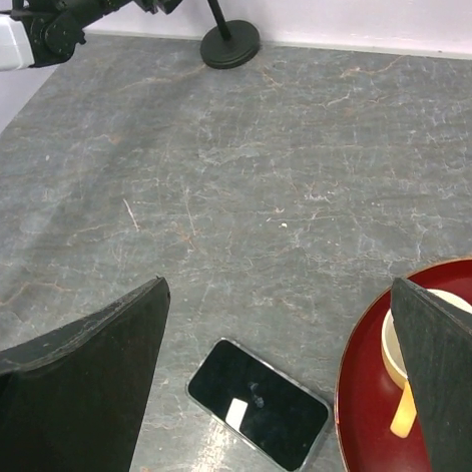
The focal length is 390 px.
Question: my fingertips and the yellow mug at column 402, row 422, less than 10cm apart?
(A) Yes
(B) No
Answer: B

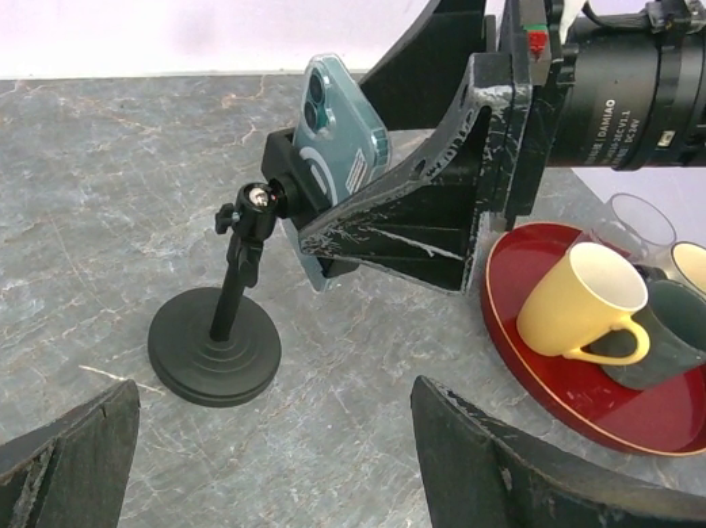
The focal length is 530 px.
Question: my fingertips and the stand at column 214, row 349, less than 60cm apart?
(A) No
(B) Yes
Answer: B

